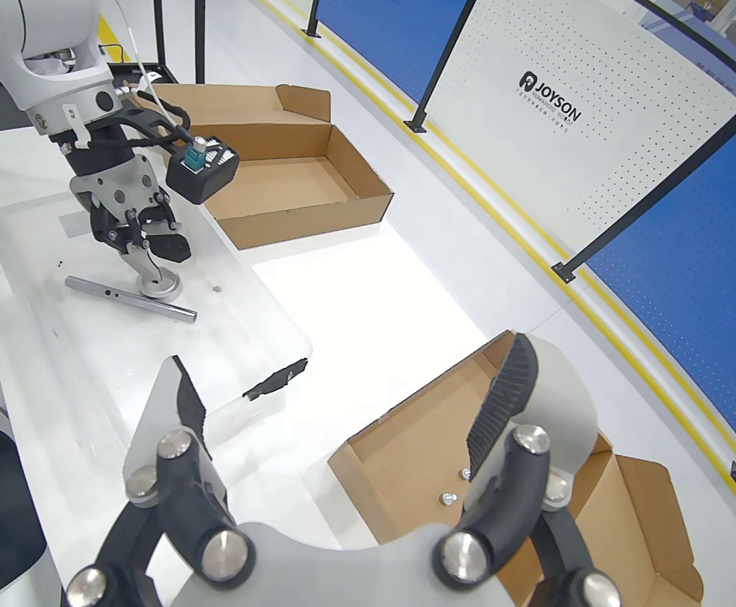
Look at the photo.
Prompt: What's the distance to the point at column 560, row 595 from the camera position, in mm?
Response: It's about 59 mm away.

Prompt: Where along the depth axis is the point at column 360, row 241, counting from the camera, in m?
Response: Its depth is about 0.580 m.

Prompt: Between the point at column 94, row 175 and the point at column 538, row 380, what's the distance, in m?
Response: roughly 0.377 m

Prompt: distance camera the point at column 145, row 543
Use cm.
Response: Around 6.9 cm.

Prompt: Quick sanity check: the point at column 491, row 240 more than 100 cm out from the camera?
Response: yes

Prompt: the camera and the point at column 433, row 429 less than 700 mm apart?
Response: yes

